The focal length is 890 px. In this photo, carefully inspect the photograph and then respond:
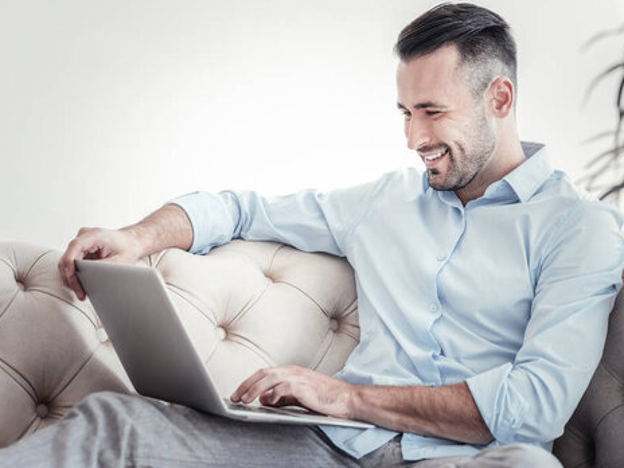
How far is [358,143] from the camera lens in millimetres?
2577

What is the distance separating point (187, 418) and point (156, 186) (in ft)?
3.06

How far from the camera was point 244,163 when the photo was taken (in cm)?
238

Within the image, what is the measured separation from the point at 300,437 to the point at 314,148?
1.17 meters

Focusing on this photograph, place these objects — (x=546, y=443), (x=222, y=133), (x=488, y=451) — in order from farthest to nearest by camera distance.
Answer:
(x=222, y=133) > (x=546, y=443) > (x=488, y=451)

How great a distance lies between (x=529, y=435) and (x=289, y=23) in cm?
138

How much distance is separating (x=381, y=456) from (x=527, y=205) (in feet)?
1.76

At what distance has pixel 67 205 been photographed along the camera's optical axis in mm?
2091

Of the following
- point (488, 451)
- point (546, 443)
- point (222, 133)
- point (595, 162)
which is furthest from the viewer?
point (595, 162)

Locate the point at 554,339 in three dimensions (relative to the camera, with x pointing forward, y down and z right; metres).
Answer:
(1.46, 0.17, 0.40)

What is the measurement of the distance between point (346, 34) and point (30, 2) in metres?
0.89

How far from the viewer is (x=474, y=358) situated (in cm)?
160

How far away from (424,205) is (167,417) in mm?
698

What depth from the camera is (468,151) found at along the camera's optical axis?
1.72 meters

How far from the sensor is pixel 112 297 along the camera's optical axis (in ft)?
4.56

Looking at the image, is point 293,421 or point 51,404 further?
point 51,404

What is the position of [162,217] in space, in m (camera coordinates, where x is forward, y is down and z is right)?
(1.74, -0.03, -0.29)

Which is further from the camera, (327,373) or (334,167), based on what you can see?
(334,167)

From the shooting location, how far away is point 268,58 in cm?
240

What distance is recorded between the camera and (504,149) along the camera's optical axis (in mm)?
1768

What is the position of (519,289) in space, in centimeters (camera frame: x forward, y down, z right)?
(159, 10, 37)

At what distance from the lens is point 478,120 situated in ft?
5.68

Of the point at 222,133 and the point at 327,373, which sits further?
the point at 222,133
